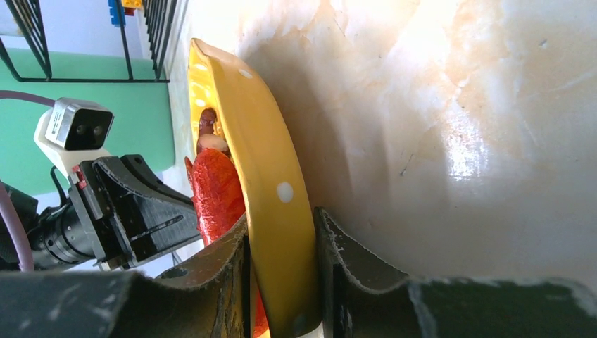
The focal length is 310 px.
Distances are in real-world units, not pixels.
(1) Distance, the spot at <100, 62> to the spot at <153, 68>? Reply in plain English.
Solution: I get 65 mm.
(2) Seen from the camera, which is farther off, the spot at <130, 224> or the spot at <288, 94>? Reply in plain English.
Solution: I think the spot at <130, 224>.
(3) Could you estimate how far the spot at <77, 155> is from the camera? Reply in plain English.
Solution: It's 273 mm away.
